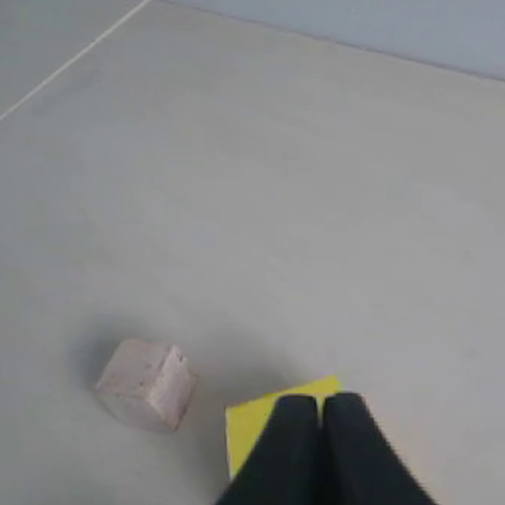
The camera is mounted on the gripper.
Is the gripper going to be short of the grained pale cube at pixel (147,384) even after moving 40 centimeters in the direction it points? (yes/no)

No

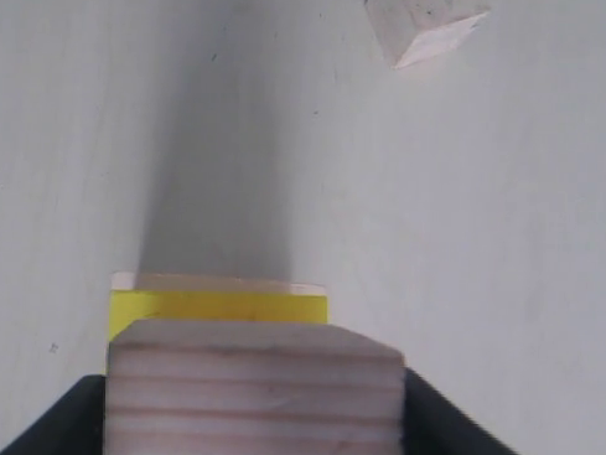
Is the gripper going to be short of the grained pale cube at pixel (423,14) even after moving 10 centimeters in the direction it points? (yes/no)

Yes

